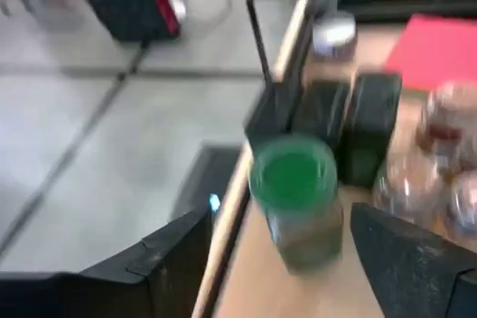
What advance is still needed to bring the fingertips level with the green-lidded jar seen at column 295, row 203? Give it in centimeters. Answer: ~2.1 cm
